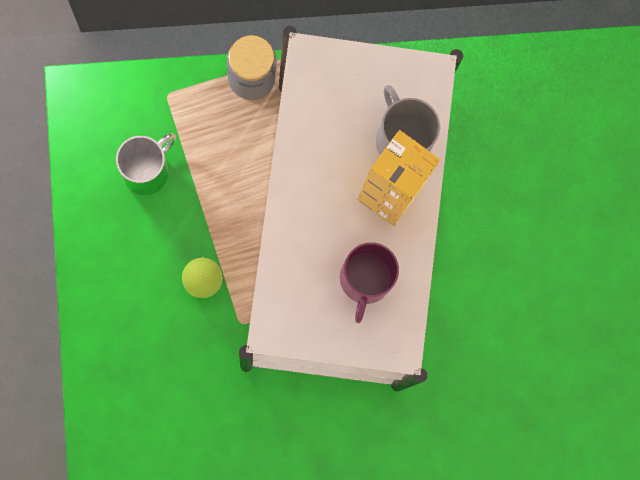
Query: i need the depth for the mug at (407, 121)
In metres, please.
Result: 1.97 metres
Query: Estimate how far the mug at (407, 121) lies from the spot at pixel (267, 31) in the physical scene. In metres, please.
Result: 1.16 metres
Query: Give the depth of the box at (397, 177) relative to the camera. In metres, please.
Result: 1.73 metres
